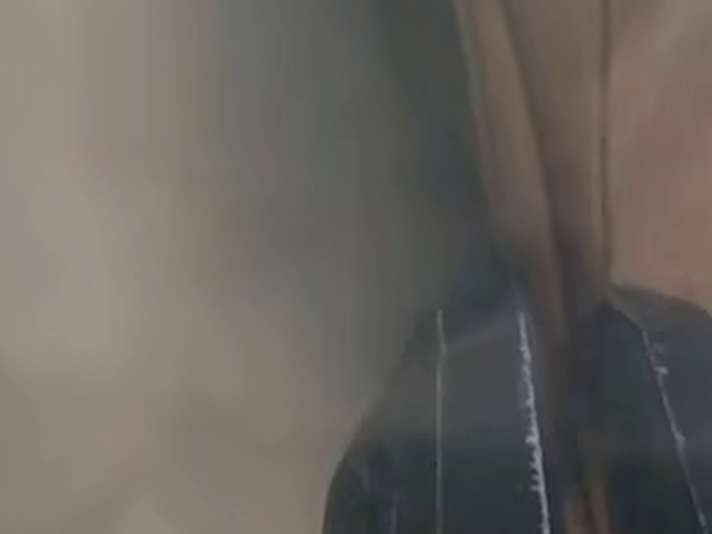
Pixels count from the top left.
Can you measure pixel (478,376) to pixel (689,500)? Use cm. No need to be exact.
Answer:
~2 centimeters
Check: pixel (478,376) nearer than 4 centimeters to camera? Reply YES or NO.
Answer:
NO
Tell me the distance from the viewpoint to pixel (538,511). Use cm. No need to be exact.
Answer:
Approximately 7 centimeters.
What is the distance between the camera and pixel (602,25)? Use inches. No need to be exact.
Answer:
The camera is 4 inches from pixel (602,25).
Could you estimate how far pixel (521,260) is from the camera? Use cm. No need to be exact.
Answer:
Roughly 10 centimeters.
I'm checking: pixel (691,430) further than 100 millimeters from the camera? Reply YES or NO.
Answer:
NO
